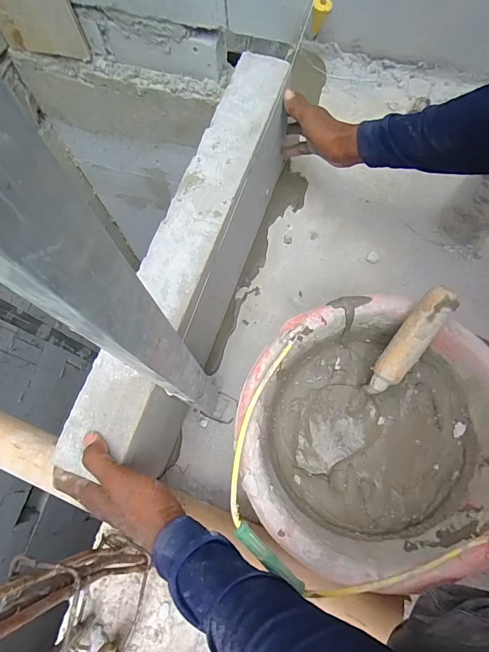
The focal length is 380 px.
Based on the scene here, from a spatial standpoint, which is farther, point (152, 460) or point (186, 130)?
point (186, 130)

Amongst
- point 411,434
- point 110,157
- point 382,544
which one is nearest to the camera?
point 382,544

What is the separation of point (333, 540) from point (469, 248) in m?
0.529

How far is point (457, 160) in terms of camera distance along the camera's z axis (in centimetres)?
43.1

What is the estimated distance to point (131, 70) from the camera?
0.956 metres

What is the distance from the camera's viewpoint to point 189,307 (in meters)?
0.435

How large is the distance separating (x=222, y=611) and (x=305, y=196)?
627mm

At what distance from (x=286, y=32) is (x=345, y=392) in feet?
2.545

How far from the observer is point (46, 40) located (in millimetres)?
938

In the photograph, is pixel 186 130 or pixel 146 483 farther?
pixel 186 130

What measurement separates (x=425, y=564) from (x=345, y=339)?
9.51 inches

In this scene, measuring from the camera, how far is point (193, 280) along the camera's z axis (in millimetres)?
438

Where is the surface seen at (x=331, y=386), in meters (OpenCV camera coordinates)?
(0.108, 0.075, 0.469)

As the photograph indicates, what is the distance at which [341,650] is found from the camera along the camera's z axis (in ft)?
0.821

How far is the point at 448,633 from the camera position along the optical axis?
0.281m

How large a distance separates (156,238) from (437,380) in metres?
0.380

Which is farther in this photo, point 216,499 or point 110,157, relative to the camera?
point 110,157

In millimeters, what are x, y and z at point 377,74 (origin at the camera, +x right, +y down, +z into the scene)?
(271, -512, 778)

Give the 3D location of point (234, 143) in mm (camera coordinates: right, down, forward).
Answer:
(-13, -238, 495)

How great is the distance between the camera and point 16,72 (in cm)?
103.4

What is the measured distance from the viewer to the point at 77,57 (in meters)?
0.958

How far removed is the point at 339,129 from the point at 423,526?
19.98 inches

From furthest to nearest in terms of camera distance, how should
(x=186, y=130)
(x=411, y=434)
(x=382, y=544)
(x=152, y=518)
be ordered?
(x=186, y=130), (x=411, y=434), (x=382, y=544), (x=152, y=518)
